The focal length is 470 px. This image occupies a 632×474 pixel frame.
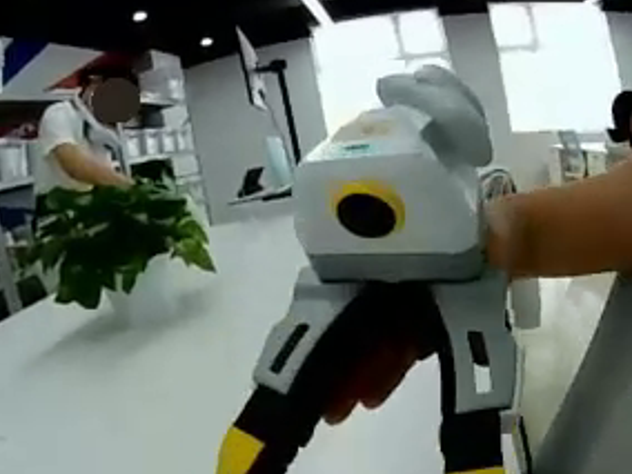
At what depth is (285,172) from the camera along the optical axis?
229.7 cm

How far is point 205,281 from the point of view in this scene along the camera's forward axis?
1125 millimetres

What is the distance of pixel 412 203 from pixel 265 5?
539.0 centimetres

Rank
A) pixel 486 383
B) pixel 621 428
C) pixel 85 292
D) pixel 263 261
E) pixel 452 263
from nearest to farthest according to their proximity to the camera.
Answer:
pixel 486 383 < pixel 452 263 < pixel 621 428 < pixel 85 292 < pixel 263 261

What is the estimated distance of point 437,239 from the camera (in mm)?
180

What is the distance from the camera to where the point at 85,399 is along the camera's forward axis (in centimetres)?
57.5

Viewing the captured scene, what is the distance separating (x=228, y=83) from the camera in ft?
18.334

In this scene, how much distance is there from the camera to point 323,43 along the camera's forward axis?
542.6cm

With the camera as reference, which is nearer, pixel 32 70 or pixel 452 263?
pixel 452 263

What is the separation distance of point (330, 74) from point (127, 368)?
526.8 cm

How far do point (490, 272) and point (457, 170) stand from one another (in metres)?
0.050

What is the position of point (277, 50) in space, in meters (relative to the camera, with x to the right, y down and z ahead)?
(-0.458, -2.351, 5.567)

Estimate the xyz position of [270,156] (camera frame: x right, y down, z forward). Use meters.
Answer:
(-0.220, -0.396, 2.289)

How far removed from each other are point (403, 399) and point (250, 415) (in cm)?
31.6

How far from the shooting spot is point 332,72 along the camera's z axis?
544.4 centimetres

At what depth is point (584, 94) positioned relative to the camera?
15.303 feet

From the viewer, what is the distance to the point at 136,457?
1.405ft

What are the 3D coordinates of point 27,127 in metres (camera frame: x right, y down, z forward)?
(-1.992, -0.832, 2.813)

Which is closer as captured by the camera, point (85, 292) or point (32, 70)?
point (85, 292)

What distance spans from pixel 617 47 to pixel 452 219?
616.2 centimetres

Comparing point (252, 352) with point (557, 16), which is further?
point (557, 16)

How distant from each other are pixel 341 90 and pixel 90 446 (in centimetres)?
540.6

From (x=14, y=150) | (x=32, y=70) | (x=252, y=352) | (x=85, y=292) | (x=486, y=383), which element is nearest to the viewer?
(x=486, y=383)
